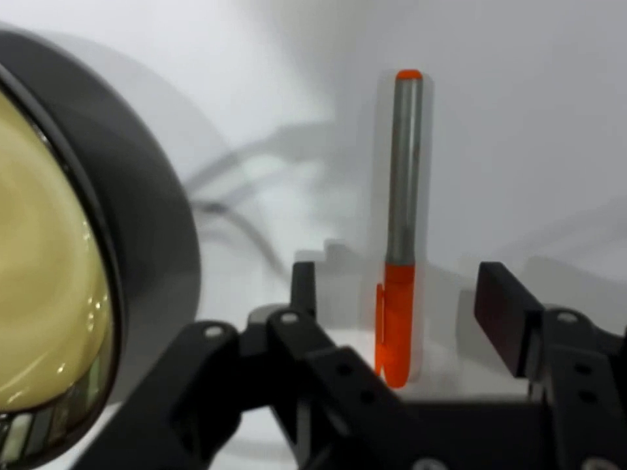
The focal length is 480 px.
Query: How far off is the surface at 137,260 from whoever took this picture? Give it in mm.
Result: 223
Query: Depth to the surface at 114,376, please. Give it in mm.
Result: 171
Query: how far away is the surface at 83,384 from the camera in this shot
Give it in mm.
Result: 196
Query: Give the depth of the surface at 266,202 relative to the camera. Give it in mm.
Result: 205
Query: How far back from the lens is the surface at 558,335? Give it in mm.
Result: 115
